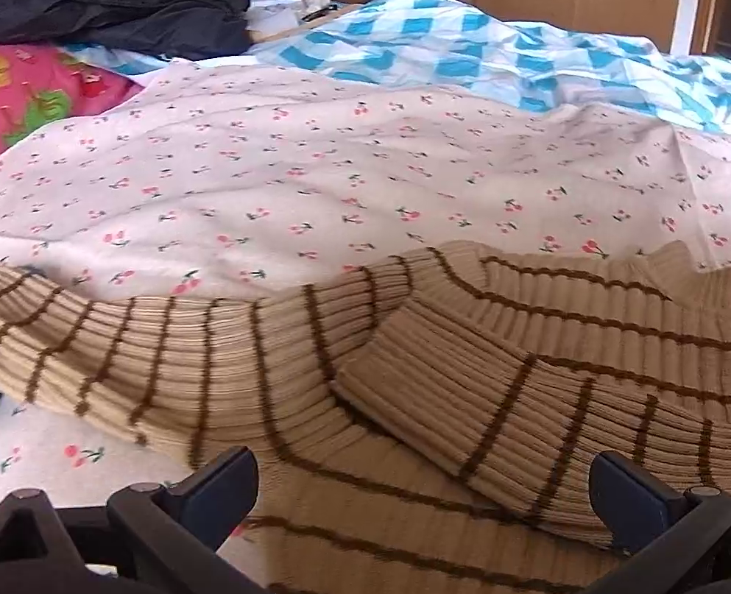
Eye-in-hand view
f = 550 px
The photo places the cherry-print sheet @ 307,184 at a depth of 38 cm.
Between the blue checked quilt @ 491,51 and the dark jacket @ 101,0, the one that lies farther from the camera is the blue checked quilt.
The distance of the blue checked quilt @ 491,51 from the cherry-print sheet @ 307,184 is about 49 cm.
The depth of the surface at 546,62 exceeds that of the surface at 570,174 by 34 cm.
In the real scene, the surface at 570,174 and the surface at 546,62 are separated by 43 cm, point to point.
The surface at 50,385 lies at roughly 20 cm from the camera.
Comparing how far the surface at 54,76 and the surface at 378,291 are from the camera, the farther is the surface at 54,76.
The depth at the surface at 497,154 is 43 cm.
